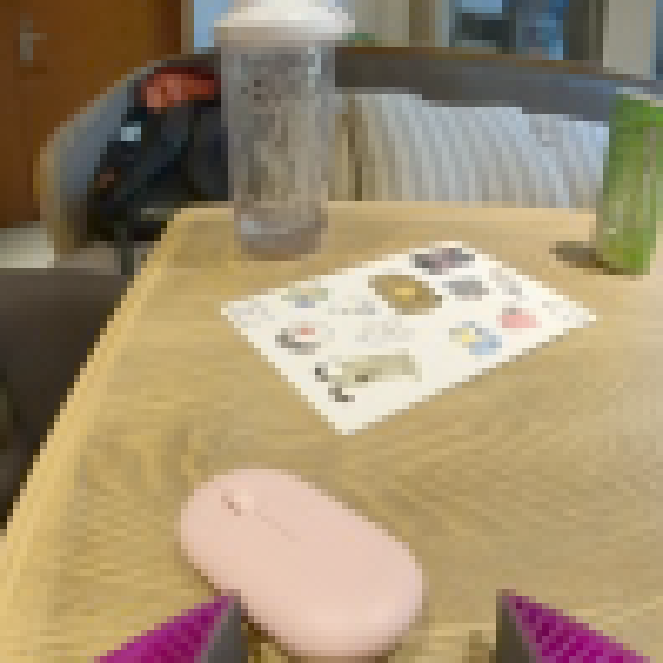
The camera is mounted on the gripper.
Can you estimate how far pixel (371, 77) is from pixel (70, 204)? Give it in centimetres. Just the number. 80.7
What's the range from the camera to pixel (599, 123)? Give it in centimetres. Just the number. 139.6
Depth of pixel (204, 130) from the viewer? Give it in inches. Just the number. 48.9
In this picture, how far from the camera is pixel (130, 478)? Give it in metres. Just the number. 0.259
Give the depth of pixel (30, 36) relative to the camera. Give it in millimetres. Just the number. 2414
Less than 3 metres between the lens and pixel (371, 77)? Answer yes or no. yes
